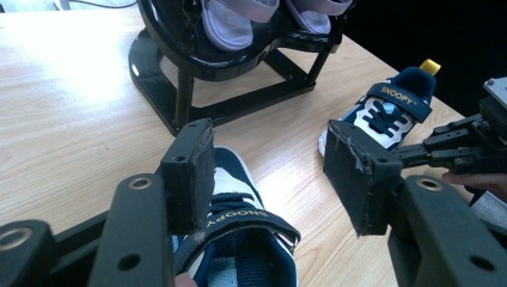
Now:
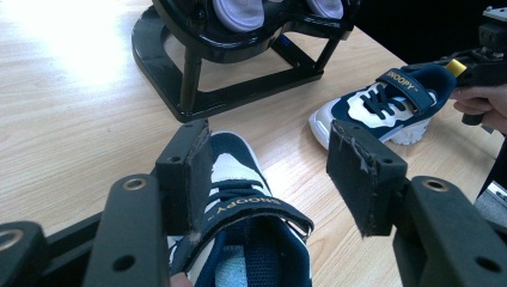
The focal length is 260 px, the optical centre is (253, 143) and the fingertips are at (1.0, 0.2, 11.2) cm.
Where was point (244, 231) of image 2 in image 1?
[232, 243]
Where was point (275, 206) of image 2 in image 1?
[262, 218]
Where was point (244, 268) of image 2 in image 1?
[235, 279]
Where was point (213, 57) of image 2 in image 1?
[205, 76]
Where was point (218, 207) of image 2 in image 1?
[208, 220]
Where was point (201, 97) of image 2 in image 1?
[195, 112]
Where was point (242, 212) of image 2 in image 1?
[230, 225]
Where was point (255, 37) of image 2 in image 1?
[245, 55]
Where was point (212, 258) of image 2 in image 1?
[201, 271]
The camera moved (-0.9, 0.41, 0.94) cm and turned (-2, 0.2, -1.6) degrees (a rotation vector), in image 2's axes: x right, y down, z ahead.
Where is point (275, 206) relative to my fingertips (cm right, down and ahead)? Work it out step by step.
Match in image 1: (262, 218)
Lens distortion: small
With the camera's turn undone = (262, 218) rotated by (2, -0.2, 1.6) degrees = (259, 208)
Parallax in x = 259 − 275 = -16 px
Pixels from centre = 259 − 253 = 6 px
Depth = (focal length × move right − pixels from centre × move ahead) / parallax = (260 × (-0.9) − 6 × 0.94) / (-16) = (-234 − 5.64) / (-16) = -239.64 / (-16) = 15.0 cm
Right of the camera = (x − centre x) × depth / focal length = (275 − 253) × 15.0 / 260 = 1.3 cm
Down from the camera = (y − centre y) × depth / focal length = (206 − 143) × 15.0 / 260 = 3.6 cm
From the fingertips = (right, down, depth) − fingertips = (1.3, 3.6, 15.0) − (1.0, 0.2, 11.2) = (0.3, 3.4, 3.8) cm
Between the fingers? no
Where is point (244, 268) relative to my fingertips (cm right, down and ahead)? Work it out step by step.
Match in image 1: (235, 279)
Lens distortion: small
With the camera's turn undone = (235, 279) rotated by (2, -0.2, 1.6) degrees = (231, 267)
Parallax in x = 231 − 244 = -13 px
Pixels from centre = 231 − 253 = -22 px
Depth = (focal length × move right − pixels from centre × move ahead) / parallax = (260 × (-0.9) − (-22) × 0.94) / (-13) = (-234 − (-20.68)) / (-13) = -213.32 / (-13) = 16.4 cm
Right of the camera = (x − centre x) × depth / focal length = (244 − 253) × 16.4 / 260 = -0.6 cm
Down from the camera = (y − centre y) × depth / focal length = (268 − 143) × 16.4 / 260 = 7.9 cm
From the fingertips = (right, down, depth) − fingertips = (-0.6, 7.9, 16.4) − (1.0, 0.2, 11.2) = (-1.6, 7.7, 5.2) cm
Between the fingers? no
